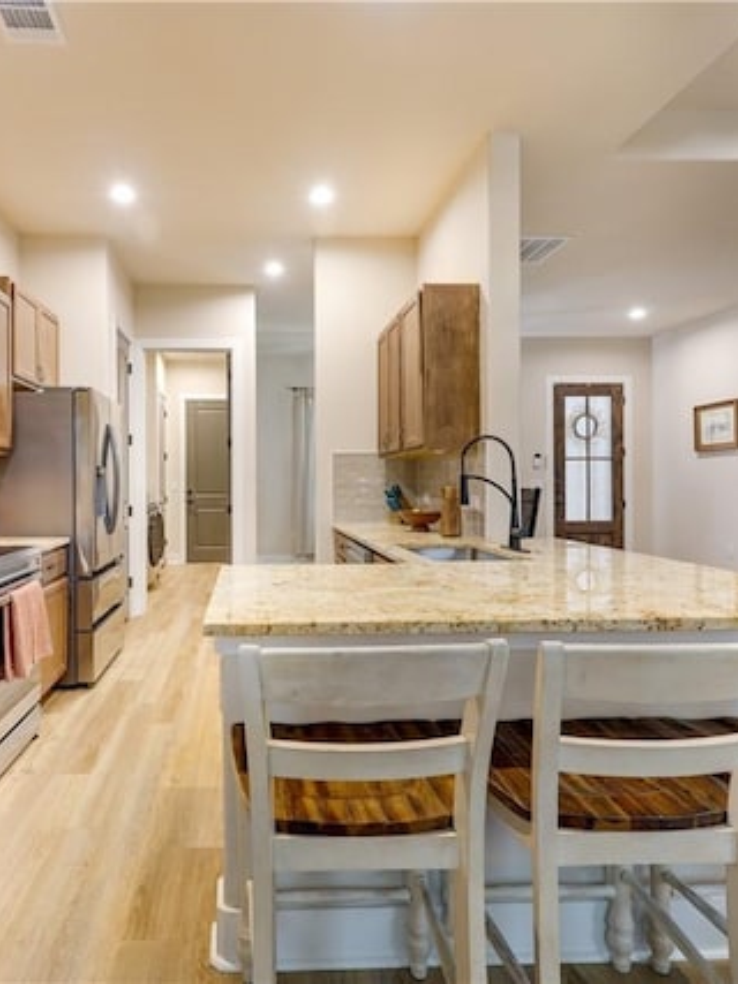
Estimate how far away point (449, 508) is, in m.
3.629
